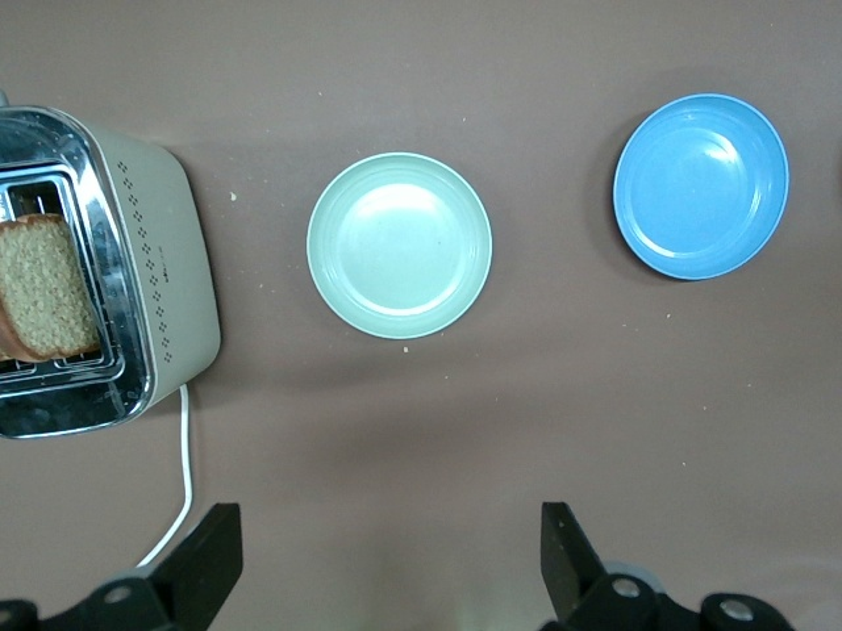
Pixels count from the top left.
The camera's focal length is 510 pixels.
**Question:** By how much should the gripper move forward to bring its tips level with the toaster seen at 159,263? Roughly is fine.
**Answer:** 0.28 meters

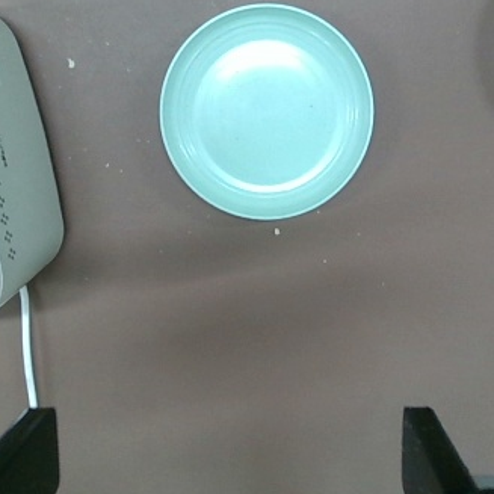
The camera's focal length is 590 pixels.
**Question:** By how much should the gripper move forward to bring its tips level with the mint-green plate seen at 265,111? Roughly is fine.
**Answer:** 0.41 meters

